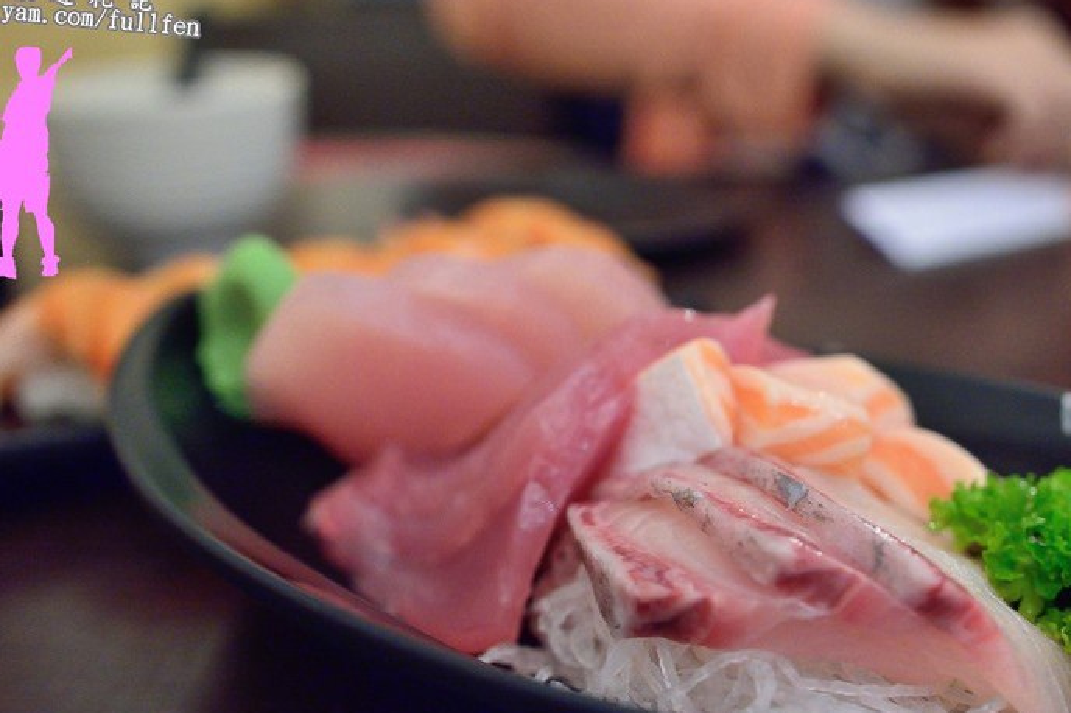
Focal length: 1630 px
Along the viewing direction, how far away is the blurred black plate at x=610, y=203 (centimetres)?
Around 68 centimetres.
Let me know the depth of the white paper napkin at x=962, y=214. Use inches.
Around 28 inches.
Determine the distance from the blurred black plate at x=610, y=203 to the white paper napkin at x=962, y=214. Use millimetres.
Around 153 millimetres.
